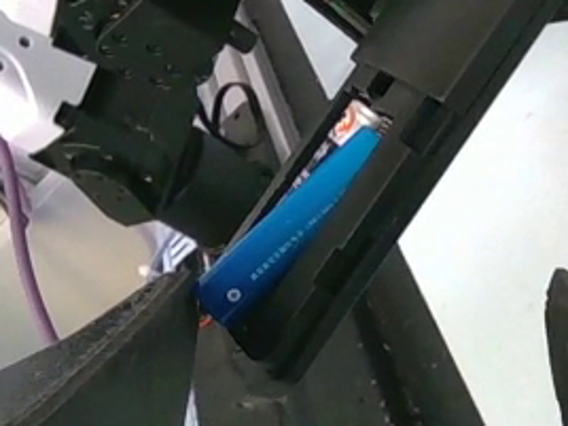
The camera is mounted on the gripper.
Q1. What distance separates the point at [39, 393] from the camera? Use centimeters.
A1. 9.3 cm

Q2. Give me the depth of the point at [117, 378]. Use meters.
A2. 0.105 m

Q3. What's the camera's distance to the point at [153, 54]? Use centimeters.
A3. 33.0 cm

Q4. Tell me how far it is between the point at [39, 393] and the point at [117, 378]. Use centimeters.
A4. 1.4 cm

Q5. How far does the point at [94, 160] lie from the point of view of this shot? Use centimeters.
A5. 44.3 cm

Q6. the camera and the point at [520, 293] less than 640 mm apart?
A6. Yep

